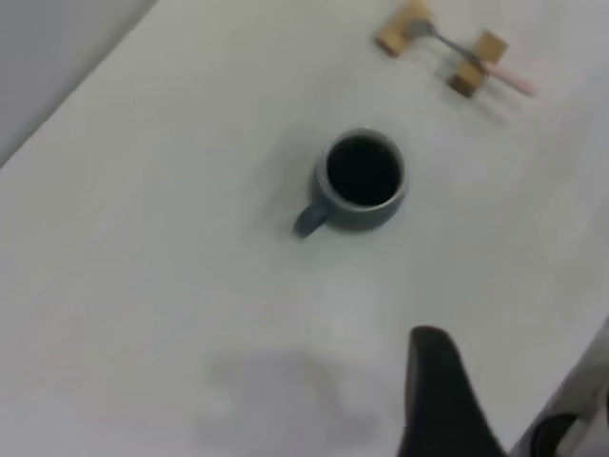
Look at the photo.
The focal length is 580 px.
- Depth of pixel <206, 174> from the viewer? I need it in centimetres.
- 62.0 cm
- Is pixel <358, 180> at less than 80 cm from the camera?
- Yes
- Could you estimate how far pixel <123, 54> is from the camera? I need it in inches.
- 25.4 in
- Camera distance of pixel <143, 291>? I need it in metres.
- 0.593 m
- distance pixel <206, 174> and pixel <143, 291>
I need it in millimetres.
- 138 mm
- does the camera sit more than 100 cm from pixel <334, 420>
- No
